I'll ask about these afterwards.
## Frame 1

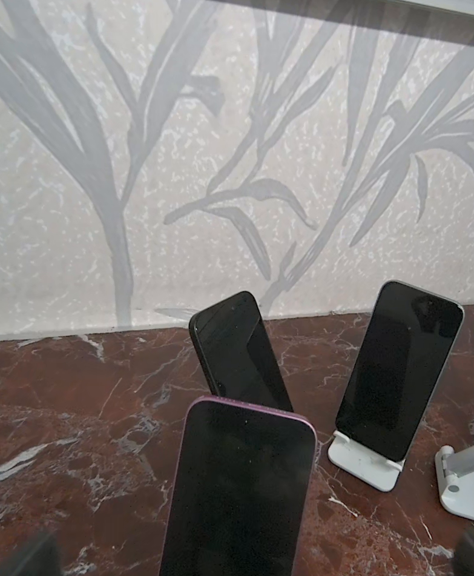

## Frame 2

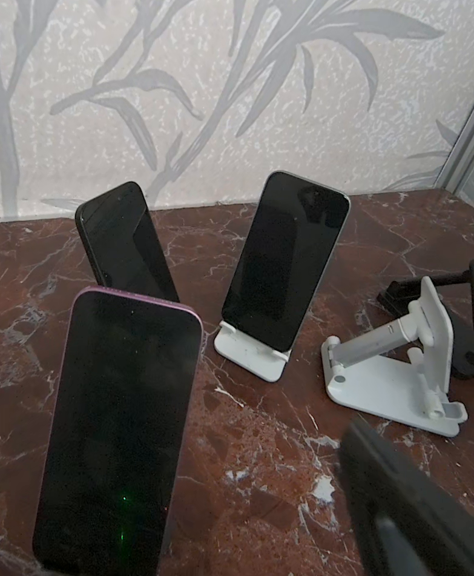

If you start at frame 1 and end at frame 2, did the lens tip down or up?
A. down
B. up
A
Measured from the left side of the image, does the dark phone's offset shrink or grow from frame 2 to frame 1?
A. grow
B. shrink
A
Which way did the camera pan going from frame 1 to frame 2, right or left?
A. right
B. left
A
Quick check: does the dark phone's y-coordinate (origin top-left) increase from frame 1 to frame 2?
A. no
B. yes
A
